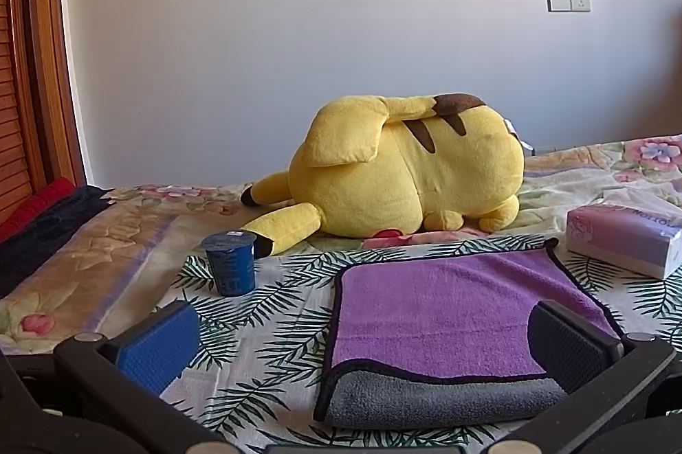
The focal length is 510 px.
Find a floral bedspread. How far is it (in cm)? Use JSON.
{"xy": [119, 267], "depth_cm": 68.6}
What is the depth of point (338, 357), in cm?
45.4
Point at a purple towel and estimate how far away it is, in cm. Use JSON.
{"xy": [429, 338], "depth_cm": 48.0}
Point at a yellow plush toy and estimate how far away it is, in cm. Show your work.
Location: (375, 165)
Edge pixels: (373, 96), (387, 229)
Apparent size = √((387 − 373)² + (229 − 96)²) = 134 px
True size ≈ 21.6 cm
Distance = focal length × true size ÷ apparent size = 510 × 21.6 ÷ 134 = 82.2 cm
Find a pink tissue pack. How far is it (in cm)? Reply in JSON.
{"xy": [643, 242], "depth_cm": 55.4}
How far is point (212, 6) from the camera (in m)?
1.722
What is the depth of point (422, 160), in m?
0.814
